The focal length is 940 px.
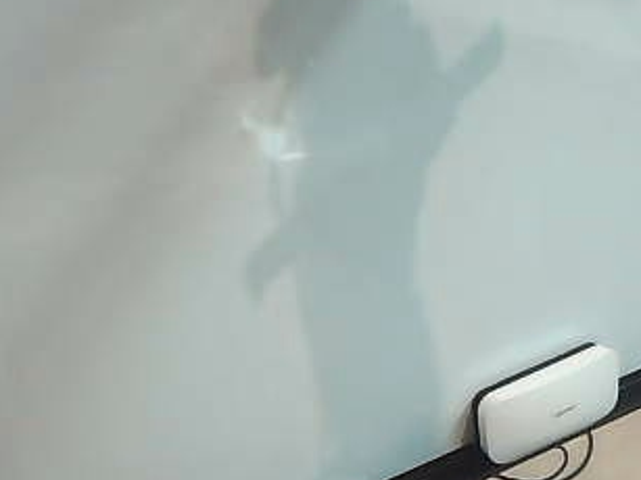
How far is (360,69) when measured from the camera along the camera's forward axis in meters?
0.580

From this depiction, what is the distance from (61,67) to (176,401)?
0.708 ft

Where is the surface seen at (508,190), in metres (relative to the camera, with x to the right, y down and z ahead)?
(0.132, -0.034, 0.663)

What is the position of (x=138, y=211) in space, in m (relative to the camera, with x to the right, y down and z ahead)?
(-0.103, -0.016, 0.546)

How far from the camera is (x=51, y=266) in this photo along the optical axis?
53.3 cm

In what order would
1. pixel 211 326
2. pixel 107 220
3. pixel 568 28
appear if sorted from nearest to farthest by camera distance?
pixel 107 220, pixel 211 326, pixel 568 28

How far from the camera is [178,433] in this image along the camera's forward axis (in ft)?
1.982

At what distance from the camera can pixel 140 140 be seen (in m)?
0.533

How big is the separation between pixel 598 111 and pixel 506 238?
0.365 feet

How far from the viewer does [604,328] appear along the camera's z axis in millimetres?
754

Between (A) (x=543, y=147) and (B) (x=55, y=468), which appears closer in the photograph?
(B) (x=55, y=468)

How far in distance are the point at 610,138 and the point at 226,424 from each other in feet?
1.127

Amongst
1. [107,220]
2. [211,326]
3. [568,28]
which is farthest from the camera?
[568,28]

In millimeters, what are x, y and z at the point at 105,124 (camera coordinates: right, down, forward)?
(-115, -62, 521)

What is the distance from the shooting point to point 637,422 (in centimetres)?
178.2

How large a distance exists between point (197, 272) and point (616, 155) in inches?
12.96

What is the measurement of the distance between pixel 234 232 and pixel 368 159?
98 millimetres

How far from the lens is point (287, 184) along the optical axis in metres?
0.583

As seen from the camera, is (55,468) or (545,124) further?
(545,124)

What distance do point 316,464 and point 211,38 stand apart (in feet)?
1.001

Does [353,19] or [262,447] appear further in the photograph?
[262,447]

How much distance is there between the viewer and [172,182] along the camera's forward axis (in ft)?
1.802

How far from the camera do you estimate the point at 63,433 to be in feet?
1.864
